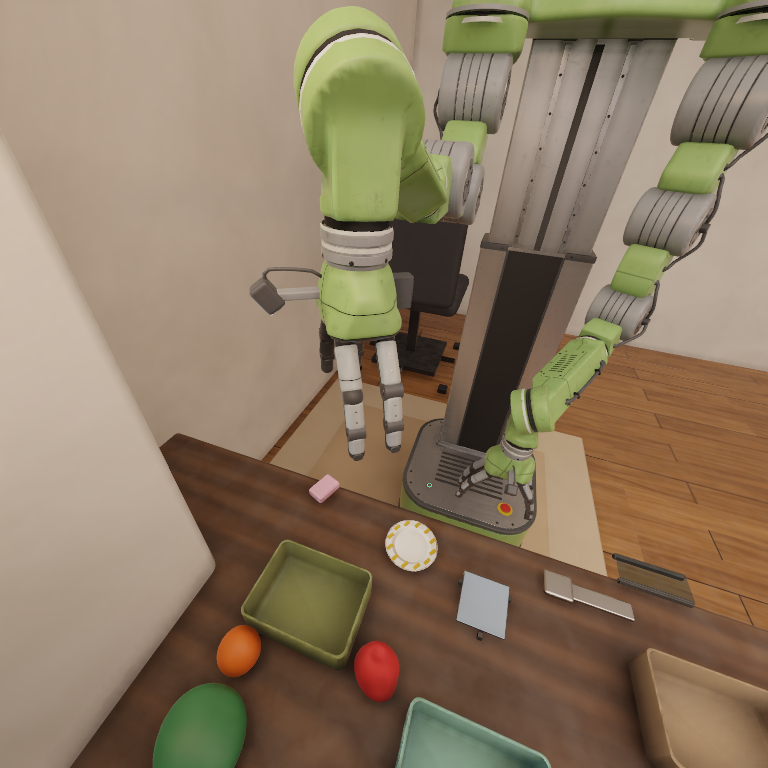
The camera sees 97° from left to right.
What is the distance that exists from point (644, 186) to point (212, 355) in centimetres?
268.0

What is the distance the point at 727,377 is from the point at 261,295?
326.0cm

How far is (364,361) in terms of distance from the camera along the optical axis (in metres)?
2.281

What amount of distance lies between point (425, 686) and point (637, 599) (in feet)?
1.022

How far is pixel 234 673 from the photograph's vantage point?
0.354 metres

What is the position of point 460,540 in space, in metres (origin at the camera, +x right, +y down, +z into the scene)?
(0.115, 0.236, 0.511)

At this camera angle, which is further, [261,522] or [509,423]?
[509,423]

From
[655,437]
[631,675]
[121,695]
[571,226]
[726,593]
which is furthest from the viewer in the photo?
[655,437]

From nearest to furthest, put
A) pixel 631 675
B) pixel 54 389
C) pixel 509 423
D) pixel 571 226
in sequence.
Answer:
pixel 54 389, pixel 631 675, pixel 509 423, pixel 571 226

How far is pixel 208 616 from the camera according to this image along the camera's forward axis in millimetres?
415

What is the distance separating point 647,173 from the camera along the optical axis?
6.853 ft

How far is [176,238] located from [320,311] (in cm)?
83.2

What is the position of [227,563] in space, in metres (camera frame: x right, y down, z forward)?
(-0.216, 0.247, 0.466)

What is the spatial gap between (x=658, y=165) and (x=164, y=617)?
118.02 inches

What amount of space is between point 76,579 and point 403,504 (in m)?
1.027

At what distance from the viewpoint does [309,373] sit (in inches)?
71.63

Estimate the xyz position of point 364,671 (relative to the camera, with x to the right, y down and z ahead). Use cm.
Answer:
(-2.0, 29.5, 34.8)

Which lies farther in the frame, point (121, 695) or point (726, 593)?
point (726, 593)

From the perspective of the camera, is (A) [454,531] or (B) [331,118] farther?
(A) [454,531]

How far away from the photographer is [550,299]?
0.902 metres

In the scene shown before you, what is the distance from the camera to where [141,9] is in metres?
0.696

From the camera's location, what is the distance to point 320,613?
422 mm

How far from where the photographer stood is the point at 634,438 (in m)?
1.816
